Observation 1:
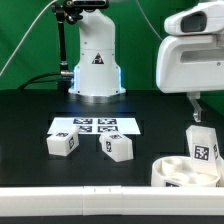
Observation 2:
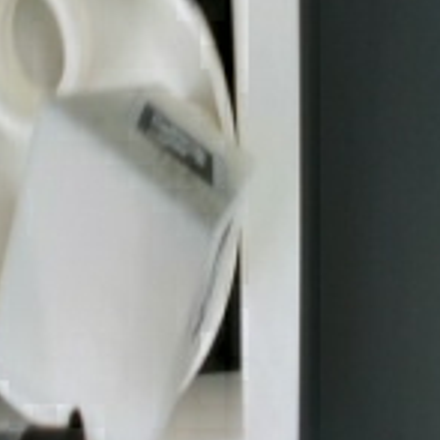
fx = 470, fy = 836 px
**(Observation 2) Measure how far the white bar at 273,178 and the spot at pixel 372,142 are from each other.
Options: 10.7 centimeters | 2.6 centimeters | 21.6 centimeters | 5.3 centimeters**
5.3 centimeters

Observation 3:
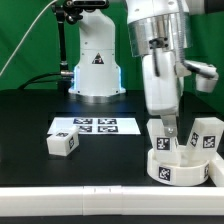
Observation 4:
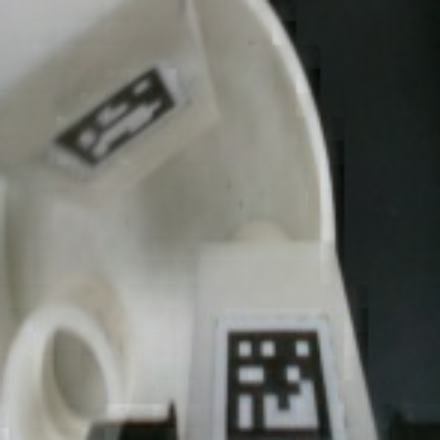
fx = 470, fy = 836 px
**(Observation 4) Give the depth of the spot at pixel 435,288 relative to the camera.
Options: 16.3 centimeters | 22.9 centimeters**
16.3 centimeters

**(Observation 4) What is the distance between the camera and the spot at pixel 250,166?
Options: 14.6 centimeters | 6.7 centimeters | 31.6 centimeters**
14.6 centimeters

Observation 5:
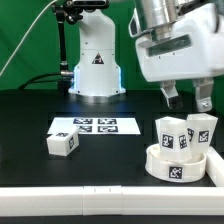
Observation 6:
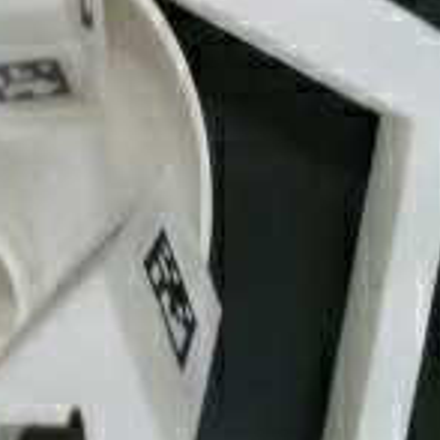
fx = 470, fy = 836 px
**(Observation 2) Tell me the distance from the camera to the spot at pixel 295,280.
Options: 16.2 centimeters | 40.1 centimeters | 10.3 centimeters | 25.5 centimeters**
16.2 centimeters

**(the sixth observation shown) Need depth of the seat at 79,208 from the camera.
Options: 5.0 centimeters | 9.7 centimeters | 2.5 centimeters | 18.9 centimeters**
18.9 centimeters

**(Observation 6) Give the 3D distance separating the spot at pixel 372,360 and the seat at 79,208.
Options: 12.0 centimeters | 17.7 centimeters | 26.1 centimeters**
12.0 centimeters

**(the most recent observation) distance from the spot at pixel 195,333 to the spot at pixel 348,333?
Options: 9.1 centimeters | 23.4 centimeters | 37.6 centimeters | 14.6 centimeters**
9.1 centimeters

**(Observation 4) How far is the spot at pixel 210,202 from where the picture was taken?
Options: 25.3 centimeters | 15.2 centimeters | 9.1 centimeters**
15.2 centimeters

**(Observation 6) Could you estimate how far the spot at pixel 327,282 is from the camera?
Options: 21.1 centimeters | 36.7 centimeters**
21.1 centimeters

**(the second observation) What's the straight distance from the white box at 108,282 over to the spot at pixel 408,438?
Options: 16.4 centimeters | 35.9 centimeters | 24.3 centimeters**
16.4 centimeters

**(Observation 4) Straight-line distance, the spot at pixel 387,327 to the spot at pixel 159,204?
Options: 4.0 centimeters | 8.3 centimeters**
8.3 centimeters

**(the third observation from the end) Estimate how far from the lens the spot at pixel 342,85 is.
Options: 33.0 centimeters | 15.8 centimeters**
15.8 centimeters

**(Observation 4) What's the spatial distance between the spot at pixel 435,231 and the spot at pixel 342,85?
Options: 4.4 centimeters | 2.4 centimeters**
4.4 centimeters

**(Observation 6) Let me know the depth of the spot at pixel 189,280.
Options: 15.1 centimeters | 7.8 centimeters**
15.1 centimeters

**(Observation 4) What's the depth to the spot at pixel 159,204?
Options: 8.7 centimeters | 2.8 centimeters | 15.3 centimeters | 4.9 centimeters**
15.3 centimeters

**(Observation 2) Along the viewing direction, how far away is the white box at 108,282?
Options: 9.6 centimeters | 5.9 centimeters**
9.6 centimeters

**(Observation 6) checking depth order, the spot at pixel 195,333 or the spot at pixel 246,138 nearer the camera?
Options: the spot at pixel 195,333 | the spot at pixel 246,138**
the spot at pixel 195,333

